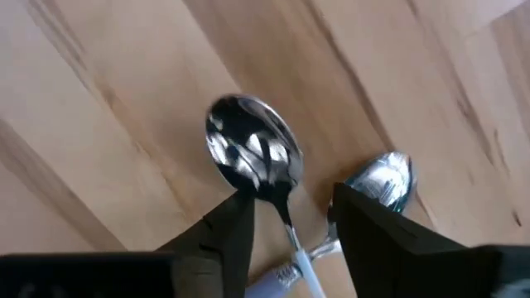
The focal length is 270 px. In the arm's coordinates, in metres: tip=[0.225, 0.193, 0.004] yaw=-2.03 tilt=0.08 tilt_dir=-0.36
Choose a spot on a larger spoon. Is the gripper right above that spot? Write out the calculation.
Larger spoon: at (252, 161)
Where the gripper would land: (296, 194)
Offset right in the image ≈ -0.017 m
Offset up in the image ≈ 0.015 m
Image right, in the arm's axes = (cos(yaw), sin(yaw)) = (cos(-2.03), sin(-2.03)) = (-0.443, -0.896)
Image up, in the arm's axes = (-sin(yaw), cos(yaw)) = (0.896, -0.443)
Move = offset right × image right + offset up × image up = -0.017 × (-0.443, -0.896) + 0.015 × (0.896, -0.443) = (0.021, 0.009) m
Target = tip + move = (0.225, 0.193) + (0.021, 0.009) = (0.246, 0.202) m
Length of the move = √(0.021² + 0.009²) = 0.023 m
Lined up (within 0.02 m)? 0.023 ≥ 0.02, so no
